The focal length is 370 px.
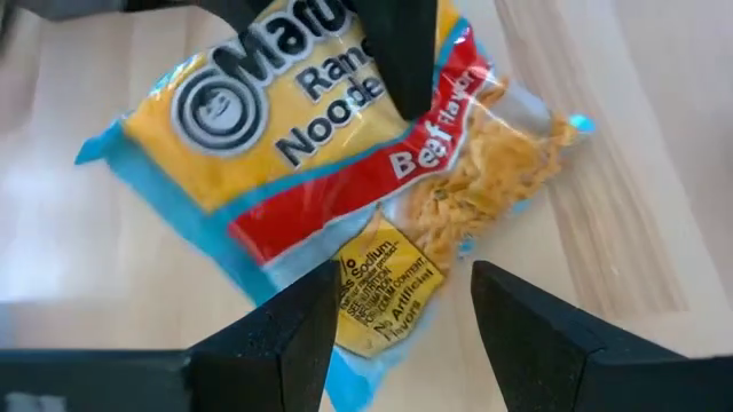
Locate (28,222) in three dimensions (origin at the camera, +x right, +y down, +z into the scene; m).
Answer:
(-0.230, 0.009, 0.247)

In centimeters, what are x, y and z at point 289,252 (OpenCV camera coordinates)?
(-2.4, 1.3, 10.9)

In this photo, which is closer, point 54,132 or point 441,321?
point 441,321

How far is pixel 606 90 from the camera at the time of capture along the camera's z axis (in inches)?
6.07

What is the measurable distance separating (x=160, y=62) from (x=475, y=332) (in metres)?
0.253

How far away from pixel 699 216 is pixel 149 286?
0.838ft

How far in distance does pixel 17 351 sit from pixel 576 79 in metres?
0.188

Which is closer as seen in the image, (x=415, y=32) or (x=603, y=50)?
(x=415, y=32)

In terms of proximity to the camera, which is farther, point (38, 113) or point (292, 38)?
point (38, 113)

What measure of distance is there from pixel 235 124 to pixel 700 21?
0.186 metres

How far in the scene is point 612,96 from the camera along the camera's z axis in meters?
0.153

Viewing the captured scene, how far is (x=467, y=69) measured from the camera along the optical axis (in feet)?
0.381

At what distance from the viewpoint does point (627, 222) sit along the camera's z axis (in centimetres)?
14.1

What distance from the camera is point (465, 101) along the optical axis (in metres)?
0.117

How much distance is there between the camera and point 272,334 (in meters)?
0.063

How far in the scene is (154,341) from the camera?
0.194m

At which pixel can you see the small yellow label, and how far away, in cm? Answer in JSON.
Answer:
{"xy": [384, 280], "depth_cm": 11.5}

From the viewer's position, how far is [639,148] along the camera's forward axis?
0.146 metres
